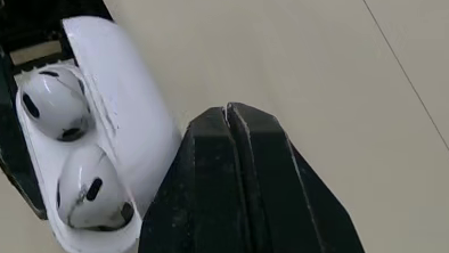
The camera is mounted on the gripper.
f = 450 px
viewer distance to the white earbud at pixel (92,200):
3.3 inches
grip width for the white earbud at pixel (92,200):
0.5 inches
